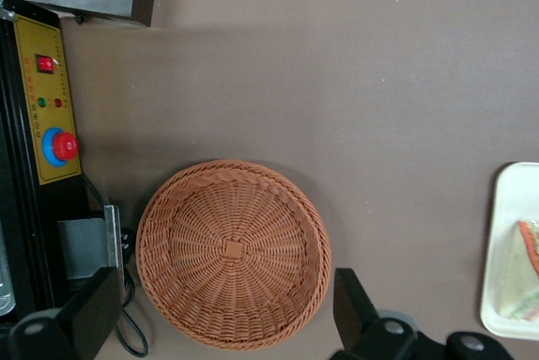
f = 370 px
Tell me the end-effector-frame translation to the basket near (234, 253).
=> Left: 2.1 cm, down: 16.3 cm, forward: 38.2 cm.
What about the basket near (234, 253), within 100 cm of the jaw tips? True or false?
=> True.
